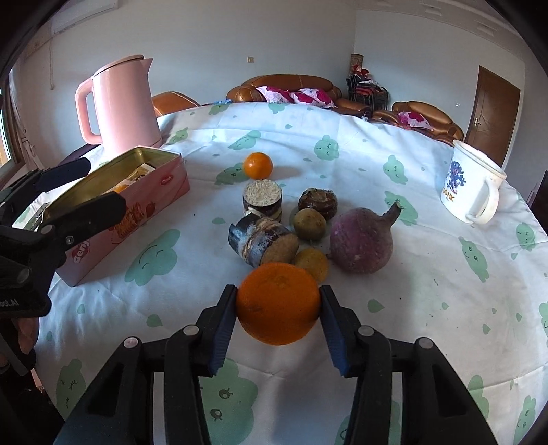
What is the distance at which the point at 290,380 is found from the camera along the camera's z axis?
102 millimetres

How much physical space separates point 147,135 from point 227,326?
43.1cm

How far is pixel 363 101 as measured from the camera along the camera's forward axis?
3.005 meters

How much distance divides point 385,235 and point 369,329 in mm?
81

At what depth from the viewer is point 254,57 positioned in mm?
2089

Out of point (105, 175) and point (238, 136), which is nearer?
point (105, 175)

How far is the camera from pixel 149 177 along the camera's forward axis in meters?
0.187

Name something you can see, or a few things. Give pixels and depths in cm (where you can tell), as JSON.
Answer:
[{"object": "small orange", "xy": [258, 165], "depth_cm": 24.2}, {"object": "purple turnip", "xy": [362, 241], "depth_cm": 13.3}, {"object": "large orange", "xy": [278, 303], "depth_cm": 9.6}, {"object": "white mug", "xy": [471, 185]}]

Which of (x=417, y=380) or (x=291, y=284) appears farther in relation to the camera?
(x=291, y=284)

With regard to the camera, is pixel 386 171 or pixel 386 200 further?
pixel 386 171

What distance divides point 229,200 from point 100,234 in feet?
0.482

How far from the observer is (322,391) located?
3.77 inches

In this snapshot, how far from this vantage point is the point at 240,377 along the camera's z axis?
0.337 ft

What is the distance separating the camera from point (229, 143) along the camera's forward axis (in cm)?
35.9

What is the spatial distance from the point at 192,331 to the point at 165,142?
47.0 centimetres

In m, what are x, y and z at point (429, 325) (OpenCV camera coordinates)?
(0.118, 0.069, 0.119)

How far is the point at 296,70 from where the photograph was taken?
2556mm

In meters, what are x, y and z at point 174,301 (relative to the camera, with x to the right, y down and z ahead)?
(-0.075, 0.048, 0.138)
